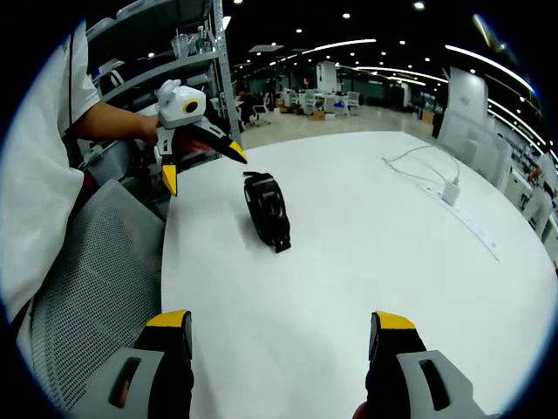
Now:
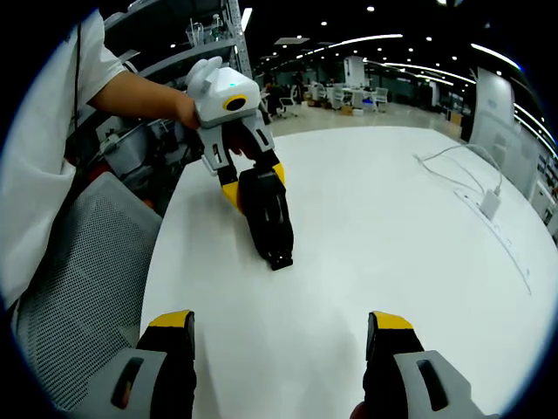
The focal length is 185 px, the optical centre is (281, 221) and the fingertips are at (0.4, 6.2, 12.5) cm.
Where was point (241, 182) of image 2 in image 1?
[246, 186]
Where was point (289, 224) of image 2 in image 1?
[286, 218]
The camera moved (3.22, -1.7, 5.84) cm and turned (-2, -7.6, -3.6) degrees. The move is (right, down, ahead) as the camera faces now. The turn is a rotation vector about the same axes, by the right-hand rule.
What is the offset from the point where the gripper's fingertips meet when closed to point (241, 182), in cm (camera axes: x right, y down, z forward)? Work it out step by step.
Same point in image 1: (246, 186)
Lens distortion: small
With the camera's turn undone = (246, 186) rotated by (2, 7.6, 3.6) degrees = (273, 178)
Disparity in x = 273 - 241 = 32 px
Pixels from centre = 273 - 281 = -8 px
Depth = (focal length · move right - pixels from centre · move ahead) / disparity = (185 · 3.22 - (-8) · 5.84) / 32 = (595.7 - (-46.72)) / 32 = 642.42 / 32 = 20.1 cm
Right of the camera ≈ -4.5 cm
Down from the camera ≈ -4.4 cm
Offset = (right, down, depth) - fingertips = (-4.5, -4.4, 20.1) - (0.4, 6.2, 12.5) = (-4.9, -10.6, 7.6) cm
Between the fingers? no
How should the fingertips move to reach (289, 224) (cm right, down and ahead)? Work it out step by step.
Same point in image 1: (286, 218)
Lens distortion: small
With the camera's turn undone = (286, 218) rotated by (2, 7.6, 3.6) degrees = (311, 213)
Disparity in x = 311 - 289 = 22 px
Pixels from centre = 311 - 281 = 30 px
Depth = (focal length · move right - pixels from centre · move ahead) / disparity = (185 · 3.22 - 30 · 5.84) / 22 = (595.7 - 175.2) / 22 = 420.5 / 22 = 19.1 cm
Right of the camera = (x - centre x) · depth / focal length = (289 - 281) · 19.1 / 185 = 0.8 cm
Down from the camera = (y - centre y) · depth / focal length = (224 - 221) · 19.1 / 185 = 0.3 cm
Offset = (right, down, depth) - fingertips = (0.8, 0.3, 19.1) - (0.4, 6.2, 12.5) = (0.4, -5.9, 6.6) cm
Between the fingers? no
